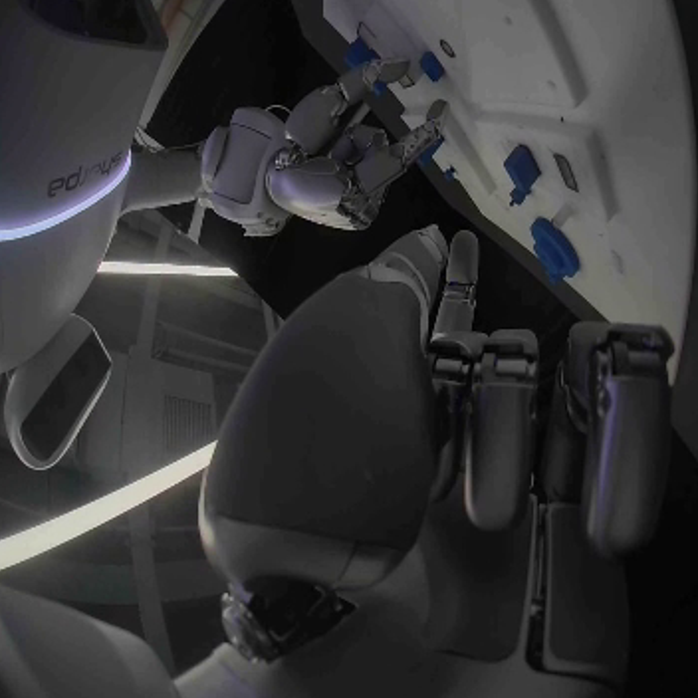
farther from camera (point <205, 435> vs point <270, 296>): point <205, 435>
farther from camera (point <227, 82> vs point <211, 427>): point <211, 427>
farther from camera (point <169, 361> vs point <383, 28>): point <169, 361>
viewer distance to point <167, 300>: 2.34 meters
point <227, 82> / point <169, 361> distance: 1.97 meters
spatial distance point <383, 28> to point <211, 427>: 2.64 meters
